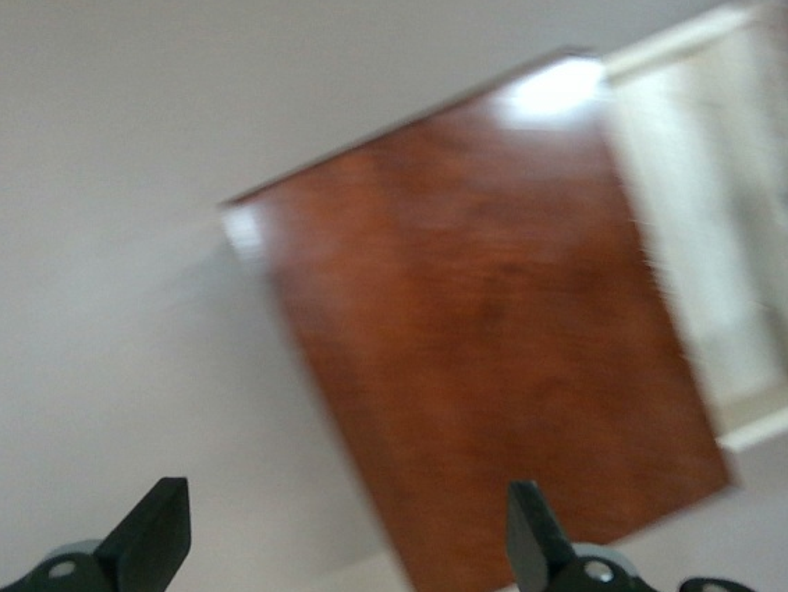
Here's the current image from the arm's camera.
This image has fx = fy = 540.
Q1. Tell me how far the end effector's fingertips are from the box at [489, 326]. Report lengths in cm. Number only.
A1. 23.2

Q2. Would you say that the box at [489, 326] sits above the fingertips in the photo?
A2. yes

